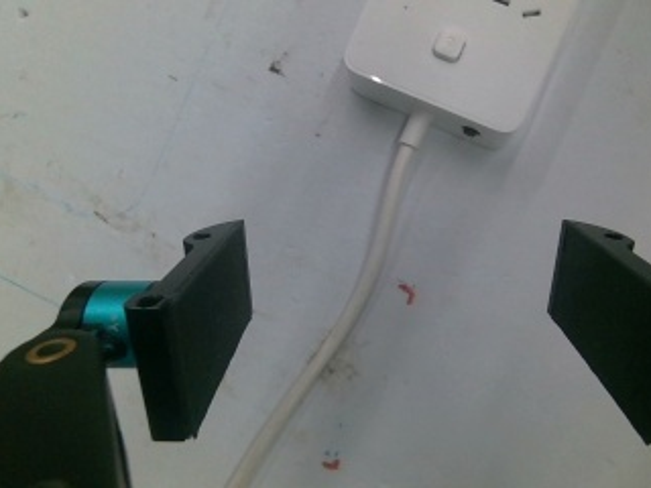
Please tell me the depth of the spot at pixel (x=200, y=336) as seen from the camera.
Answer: Approximately 8.6cm.
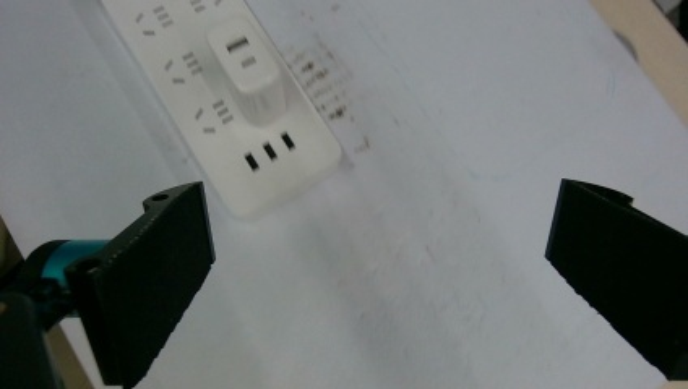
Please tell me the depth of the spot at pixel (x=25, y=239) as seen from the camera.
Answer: Approximately 23.6cm.
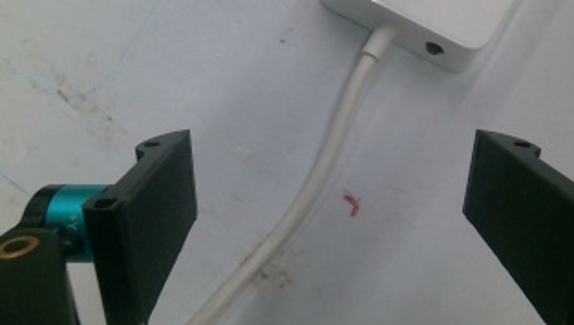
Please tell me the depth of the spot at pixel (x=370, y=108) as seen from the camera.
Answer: Approximately 19.9cm.
